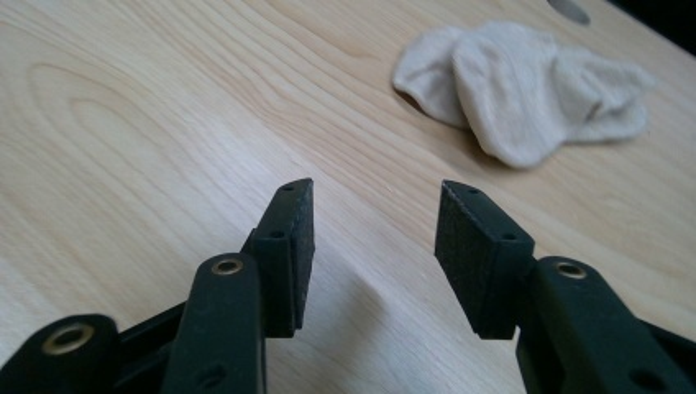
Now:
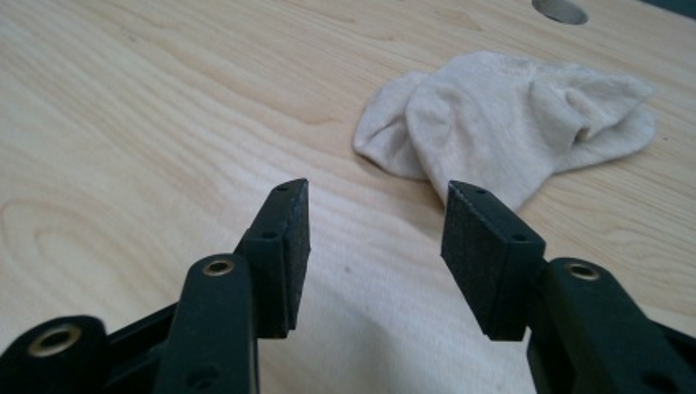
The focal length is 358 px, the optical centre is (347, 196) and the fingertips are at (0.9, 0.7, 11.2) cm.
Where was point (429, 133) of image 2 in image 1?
[471, 80]
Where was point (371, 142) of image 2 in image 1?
[412, 80]
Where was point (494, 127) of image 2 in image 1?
[522, 89]
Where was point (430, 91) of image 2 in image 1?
[475, 44]
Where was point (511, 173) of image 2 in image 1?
[534, 130]
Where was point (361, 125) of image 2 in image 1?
[402, 65]
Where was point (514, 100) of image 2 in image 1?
[537, 71]
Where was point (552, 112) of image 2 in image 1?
[572, 85]
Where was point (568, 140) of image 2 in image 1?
[584, 111]
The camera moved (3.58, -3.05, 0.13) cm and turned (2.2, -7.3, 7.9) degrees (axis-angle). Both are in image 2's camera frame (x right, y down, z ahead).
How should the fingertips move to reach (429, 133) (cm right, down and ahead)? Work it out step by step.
Same point in image 1: (471, 80)
Lens distortion: small
With the camera's turn undone = (471, 80) rotated by (-2.2, 7.3, -7.9) degrees = (505, 70)
Shift in x = 505 - 429 = 76 px
Pixels from centre = 505 - 347 = 158 px
Depth = (focal length * move right - pixels from centre * move ahead) / shift = (358 * 3.58 - 158 * 0.13) / 76 = (1281.64 - 20.54) / 76 = 1261.1 / 76 = 16.6 cm
Right of the camera = (x - centre x) * depth / focal length = (429 - 347) * 16.6 / 358 = 3.8 cm
Down from the camera = (y - centre y) * depth / focal length = (133 - 196) * 16.6 / 358 = -2.9 cm
Offset = (right, down, depth) - fingertips = (3.8, -2.9, 16.6) - (0.9, 0.7, 11.2) = (2.9, -3.6, 5.4) cm
If I closed now, would that point be between the fingertips? no
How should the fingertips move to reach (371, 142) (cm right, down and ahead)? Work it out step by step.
Same point in image 1: (412, 80)
Lens distortion: small
With the camera's turn undone = (412, 80) rotated by (-2.2, 7.3, -7.9) degrees = (443, 81)
Shift in x = 443 - 371 = 72 px
Pixels from centre = 443 - 347 = 96 px
Depth = (focal length * move right - pixels from centre * move ahead) / shift = (358 * 3.58 - 96 * 0.13) / 72 = (1281.64 - 12.48) / 72 = 1269.16 / 72 = 17.6 cm
Right of the camera = (x - centre x) * depth / focal length = (371 - 347) * 17.6 / 358 = 1.2 cm
Down from the camera = (y - centre y) * depth / focal length = (142 - 196) * 17.6 / 358 = -2.7 cm
Offset = (right, down, depth) - fingertips = (1.2, -2.7, 17.6) - (0.9, 0.7, 11.2) = (0.3, -3.4, 6.4) cm
If I closed now, would that point be between the fingertips? no
